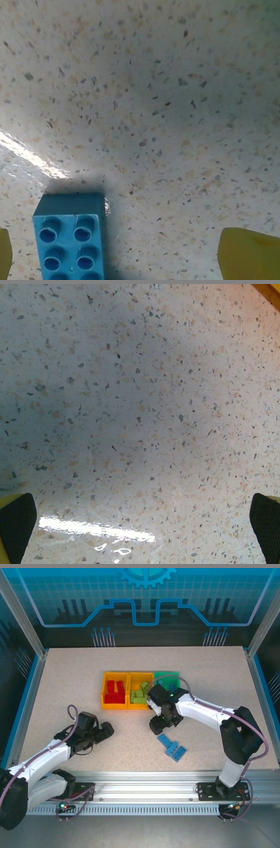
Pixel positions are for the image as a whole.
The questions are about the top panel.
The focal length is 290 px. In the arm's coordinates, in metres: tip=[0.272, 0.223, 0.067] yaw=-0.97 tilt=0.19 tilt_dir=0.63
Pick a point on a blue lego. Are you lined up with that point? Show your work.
Blue lego: at (70, 250)
Going straight down, the gripper lands at: (113, 173)
Error right in the picture ~ -0.021 m
Error up in the picture ~ -0.033 m
Picture right, in the arm's axes = (cos(yaw), sin(yaw)) = (cos(-0.97), sin(-0.97)) = (0.565, -0.825)
Picture up, in the arm's axes = (-sin(yaw), cos(yaw)) = (0.825, 0.565)
Move = error right * picture right + error up * picture up = -0.021 * (0.565, -0.825) + (-0.033) * (0.825, 0.565) = (-0.039, -0.001) m
New position = tip + move = (0.272, 0.223) + (-0.039, -0.001) = (0.233, 0.222) m
Distance to move = sqrt((-0.039)**2 + (-0.001)**2) = 0.039 m
Lined up (within 0.02 m)? 0.039 >= 0.02, so no
